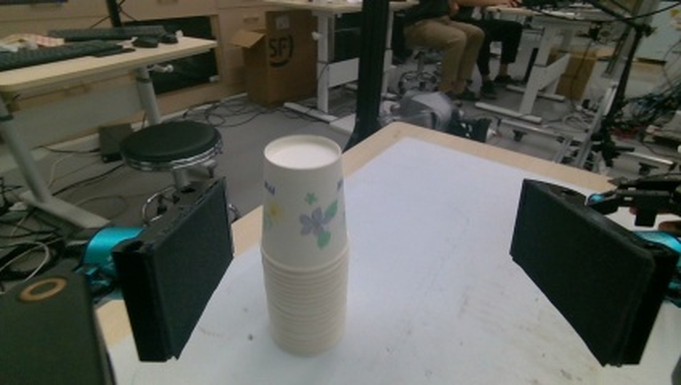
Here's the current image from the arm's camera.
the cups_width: 6.4 centimeters.
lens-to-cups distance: 25.0 centimeters.
